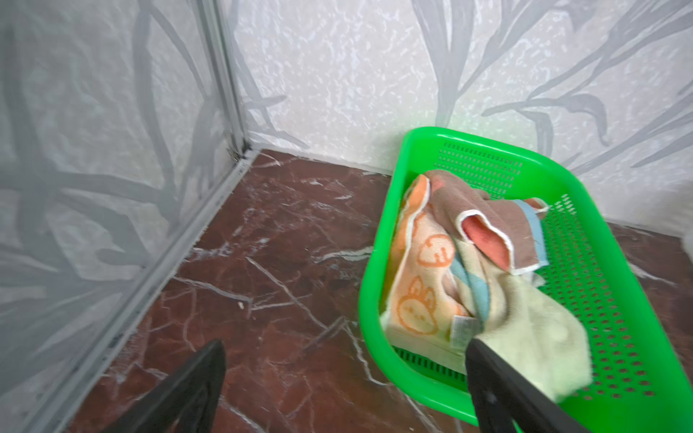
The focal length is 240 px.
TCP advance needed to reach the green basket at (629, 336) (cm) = 9.6
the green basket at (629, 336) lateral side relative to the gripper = right
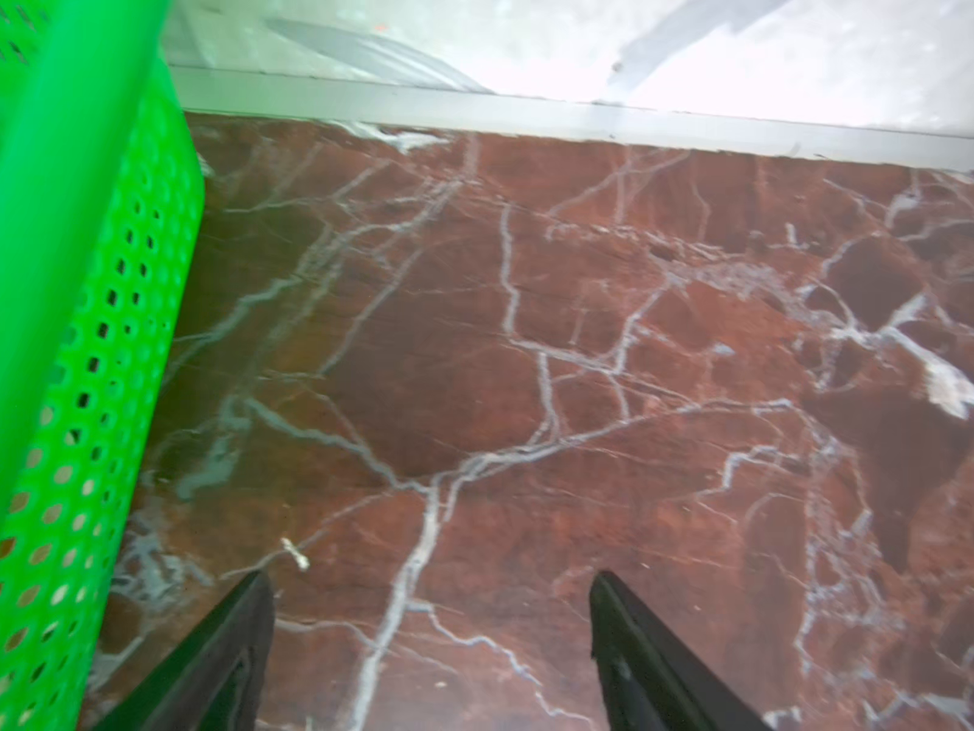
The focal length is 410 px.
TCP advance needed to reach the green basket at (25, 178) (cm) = 1.7
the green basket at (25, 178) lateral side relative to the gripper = left
